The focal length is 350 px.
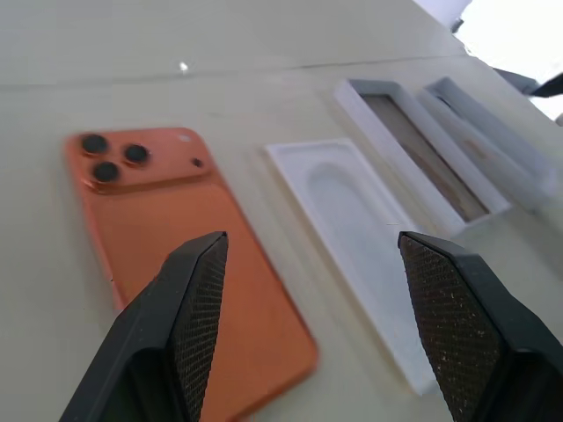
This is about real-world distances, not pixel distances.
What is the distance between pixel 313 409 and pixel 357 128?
0.244m

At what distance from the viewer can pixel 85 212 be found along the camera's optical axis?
16.3 centimetres

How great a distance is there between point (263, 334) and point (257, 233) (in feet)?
0.211

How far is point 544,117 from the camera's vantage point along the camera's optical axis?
2.042 ft

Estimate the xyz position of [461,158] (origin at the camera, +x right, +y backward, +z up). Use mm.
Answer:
(181, -348, 55)

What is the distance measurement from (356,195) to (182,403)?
0.724 feet

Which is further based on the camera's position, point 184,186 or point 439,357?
point 184,186

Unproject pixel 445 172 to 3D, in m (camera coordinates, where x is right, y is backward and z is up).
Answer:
(0.162, -0.343, 0.040)

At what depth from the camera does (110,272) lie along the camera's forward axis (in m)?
0.149

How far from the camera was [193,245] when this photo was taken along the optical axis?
8.6cm

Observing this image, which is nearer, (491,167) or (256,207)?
(256,207)

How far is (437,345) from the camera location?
0.261 feet

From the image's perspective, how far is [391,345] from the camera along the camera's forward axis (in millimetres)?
197

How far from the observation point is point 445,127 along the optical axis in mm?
393

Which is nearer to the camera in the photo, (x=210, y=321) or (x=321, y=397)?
(x=210, y=321)

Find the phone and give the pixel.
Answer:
(177,238)

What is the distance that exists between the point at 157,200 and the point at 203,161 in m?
0.041

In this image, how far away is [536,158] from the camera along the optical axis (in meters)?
0.431
